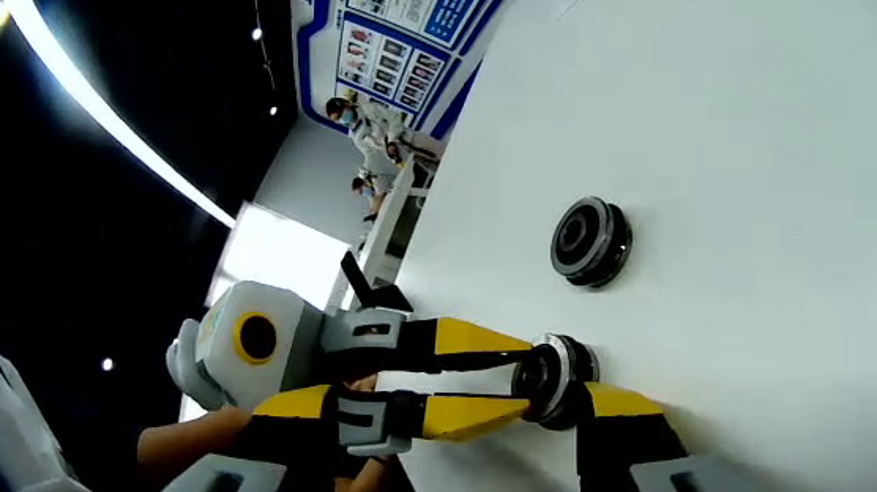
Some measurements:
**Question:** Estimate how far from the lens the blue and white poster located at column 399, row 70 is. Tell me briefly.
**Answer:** 2918 mm or so.

